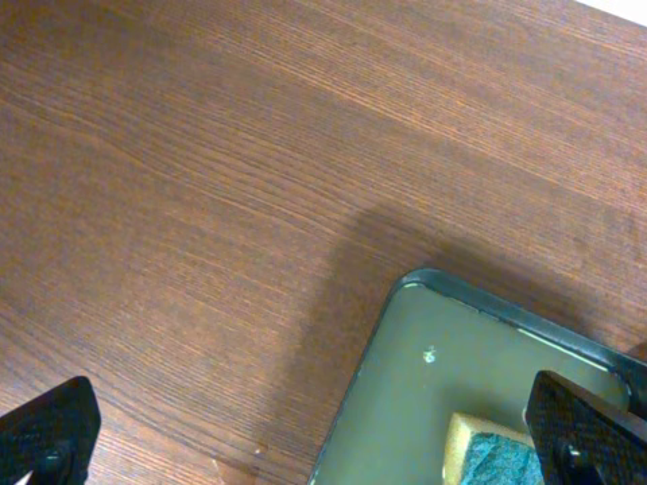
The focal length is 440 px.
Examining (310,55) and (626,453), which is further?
(310,55)

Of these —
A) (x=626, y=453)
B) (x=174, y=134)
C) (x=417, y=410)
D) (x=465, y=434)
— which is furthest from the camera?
(x=174, y=134)

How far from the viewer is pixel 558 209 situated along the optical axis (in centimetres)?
31.7

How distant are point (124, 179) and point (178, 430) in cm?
17.9

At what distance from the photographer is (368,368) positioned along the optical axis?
0.293 m

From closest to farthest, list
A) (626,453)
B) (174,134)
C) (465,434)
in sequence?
(626,453)
(465,434)
(174,134)

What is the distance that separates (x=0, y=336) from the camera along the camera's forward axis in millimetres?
295

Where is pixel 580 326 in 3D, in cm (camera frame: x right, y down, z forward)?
(17.9, 5.9, 30.5)

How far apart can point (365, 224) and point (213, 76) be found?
6.28 inches

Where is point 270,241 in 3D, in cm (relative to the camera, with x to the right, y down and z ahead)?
(-3.8, 0.0, 30.9)

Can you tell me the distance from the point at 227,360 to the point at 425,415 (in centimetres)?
13.8

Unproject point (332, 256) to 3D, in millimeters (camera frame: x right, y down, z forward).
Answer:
(6, 10, 308)

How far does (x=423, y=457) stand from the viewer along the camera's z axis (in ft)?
0.940

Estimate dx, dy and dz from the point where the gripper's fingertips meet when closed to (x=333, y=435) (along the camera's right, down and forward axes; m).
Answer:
(0.009, 0.093, 0.191)

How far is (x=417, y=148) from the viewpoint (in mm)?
322

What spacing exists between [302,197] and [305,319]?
8.7 centimetres

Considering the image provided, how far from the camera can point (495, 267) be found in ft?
1.017

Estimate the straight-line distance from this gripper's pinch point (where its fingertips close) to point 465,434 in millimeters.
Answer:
213

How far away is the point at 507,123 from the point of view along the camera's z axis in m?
0.326

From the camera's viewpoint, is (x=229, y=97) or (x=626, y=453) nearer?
(x=626, y=453)

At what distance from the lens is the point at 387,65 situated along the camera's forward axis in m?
0.331

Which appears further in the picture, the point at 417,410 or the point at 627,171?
the point at 627,171

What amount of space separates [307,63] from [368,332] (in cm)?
20.3

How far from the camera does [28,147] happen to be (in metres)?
0.315

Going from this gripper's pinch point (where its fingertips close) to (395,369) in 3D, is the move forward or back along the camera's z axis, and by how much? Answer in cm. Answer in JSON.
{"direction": "forward", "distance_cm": 19.8}

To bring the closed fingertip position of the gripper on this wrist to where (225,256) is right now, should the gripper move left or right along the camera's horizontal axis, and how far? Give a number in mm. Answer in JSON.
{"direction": "left", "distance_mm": 66}

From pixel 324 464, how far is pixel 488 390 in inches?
4.71
